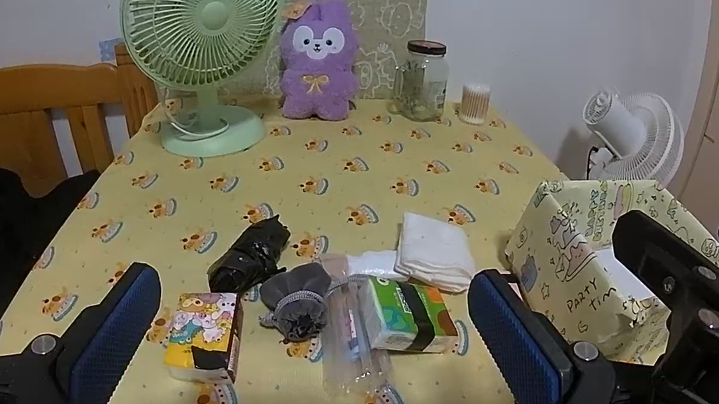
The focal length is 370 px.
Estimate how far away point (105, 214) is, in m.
0.401
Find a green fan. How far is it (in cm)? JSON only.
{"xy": [199, 4], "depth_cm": 39.5}
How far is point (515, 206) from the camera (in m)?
0.422
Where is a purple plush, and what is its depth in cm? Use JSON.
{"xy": [319, 42], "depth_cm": 62.4}
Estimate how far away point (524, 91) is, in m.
0.758
